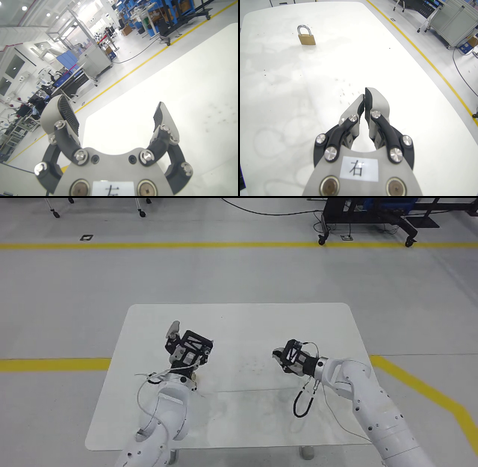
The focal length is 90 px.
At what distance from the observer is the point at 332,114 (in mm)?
211

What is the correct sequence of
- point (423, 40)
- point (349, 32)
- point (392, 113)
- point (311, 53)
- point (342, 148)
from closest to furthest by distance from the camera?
point (342, 148) → point (392, 113) → point (311, 53) → point (349, 32) → point (423, 40)

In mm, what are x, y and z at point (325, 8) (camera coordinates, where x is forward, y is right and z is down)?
(417, -164, -431)

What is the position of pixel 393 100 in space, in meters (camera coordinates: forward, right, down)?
(0.255, 0.100, 0.019)

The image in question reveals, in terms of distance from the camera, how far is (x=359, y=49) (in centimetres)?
32.4

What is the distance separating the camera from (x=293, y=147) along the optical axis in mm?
173

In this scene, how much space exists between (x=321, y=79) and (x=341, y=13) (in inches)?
15.74

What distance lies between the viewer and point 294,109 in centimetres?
20.4

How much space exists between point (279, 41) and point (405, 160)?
0.44m

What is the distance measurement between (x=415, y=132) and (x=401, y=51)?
31.5 centimetres

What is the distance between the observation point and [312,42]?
0.951 ft

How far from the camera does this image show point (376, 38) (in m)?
0.38

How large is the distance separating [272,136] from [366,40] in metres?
0.42

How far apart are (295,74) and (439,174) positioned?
45.2 cm

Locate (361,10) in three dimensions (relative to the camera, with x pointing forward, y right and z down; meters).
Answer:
(0.460, 0.017, -0.456)

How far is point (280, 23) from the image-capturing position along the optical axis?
325 mm

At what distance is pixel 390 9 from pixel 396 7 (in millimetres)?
465

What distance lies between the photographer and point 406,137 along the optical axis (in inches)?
2.69

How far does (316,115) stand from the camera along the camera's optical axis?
20.5cm

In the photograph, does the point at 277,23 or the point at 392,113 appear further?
the point at 277,23

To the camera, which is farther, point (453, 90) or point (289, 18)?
point (453, 90)

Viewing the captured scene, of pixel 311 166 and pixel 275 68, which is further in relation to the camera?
pixel 275 68

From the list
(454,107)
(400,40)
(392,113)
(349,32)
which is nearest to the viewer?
(392,113)
